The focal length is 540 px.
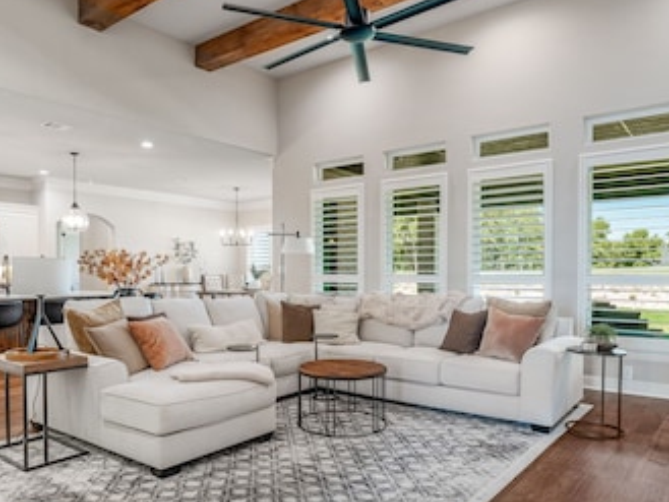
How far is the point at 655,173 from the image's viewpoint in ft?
16.3

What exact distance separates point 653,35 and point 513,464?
159 inches

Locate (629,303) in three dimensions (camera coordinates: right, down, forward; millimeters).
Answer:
(2706, 502, 5029)

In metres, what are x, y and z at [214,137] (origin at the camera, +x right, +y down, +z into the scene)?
(-1.51, -1.40, 6.74)

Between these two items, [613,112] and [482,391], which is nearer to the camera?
[482,391]

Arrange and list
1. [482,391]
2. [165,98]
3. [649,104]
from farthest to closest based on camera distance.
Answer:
[165,98] → [649,104] → [482,391]

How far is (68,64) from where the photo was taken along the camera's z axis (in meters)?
5.16

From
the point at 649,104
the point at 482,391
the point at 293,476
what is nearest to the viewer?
the point at 293,476

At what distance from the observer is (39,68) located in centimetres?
493

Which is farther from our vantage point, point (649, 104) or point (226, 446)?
point (649, 104)

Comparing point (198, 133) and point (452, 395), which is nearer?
point (452, 395)

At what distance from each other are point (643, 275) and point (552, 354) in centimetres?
170

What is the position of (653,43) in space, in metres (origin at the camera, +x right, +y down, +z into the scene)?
(2.83, -1.83, 4.99)

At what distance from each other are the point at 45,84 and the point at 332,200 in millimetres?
3542

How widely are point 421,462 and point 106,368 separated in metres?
2.08

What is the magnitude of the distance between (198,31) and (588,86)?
410cm

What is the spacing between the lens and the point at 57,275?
277 inches

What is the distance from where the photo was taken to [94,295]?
7.93 metres

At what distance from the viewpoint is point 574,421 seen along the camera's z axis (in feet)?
13.7

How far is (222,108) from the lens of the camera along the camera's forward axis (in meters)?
6.88

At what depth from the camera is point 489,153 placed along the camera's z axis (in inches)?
234

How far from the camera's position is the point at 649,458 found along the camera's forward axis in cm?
340

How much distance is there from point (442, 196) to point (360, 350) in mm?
2222
